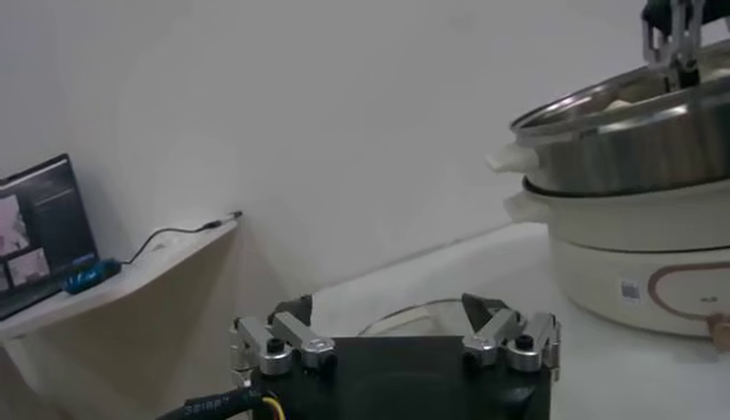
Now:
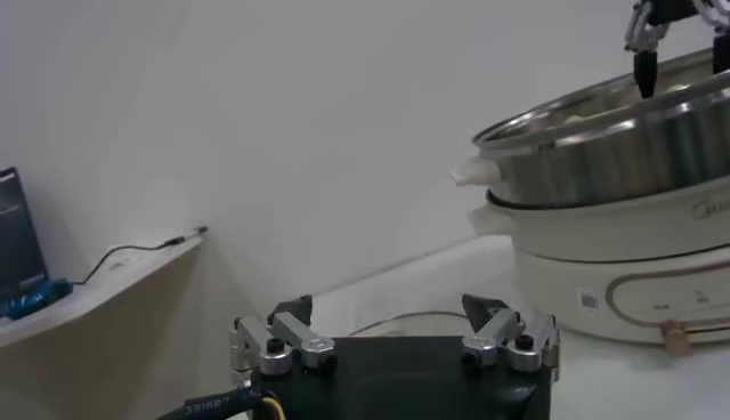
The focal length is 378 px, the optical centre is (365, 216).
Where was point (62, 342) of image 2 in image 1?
[110, 317]
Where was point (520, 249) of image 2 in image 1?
[556, 237]
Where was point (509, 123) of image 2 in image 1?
[548, 108]
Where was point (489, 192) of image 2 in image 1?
[526, 179]
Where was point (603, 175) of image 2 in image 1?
[650, 162]
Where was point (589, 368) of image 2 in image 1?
[626, 359]
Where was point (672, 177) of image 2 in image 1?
[725, 166]
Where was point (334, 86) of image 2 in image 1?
[367, 71]
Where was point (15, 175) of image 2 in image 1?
[67, 160]
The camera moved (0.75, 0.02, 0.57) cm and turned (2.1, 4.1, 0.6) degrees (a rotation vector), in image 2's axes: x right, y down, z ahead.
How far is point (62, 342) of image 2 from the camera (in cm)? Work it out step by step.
In image 1: (110, 317)
Lens distortion: small
Without the rotation = (110, 317) rotated by (-2.1, -4.1, -0.6) degrees = (67, 341)
Disparity in x = 67 − 62 = 5 px, too small to triangulate
Depth ≈ 85.1 cm
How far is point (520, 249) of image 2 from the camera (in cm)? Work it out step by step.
In image 1: (556, 237)
Lens distortion: small
Without the rotation = (556, 237) rotated by (-2.1, -4.1, -0.6) degrees = (524, 248)
Disparity in x = 524 − 520 = 4 px, too small to triangulate
Depth ≈ 40.6 cm
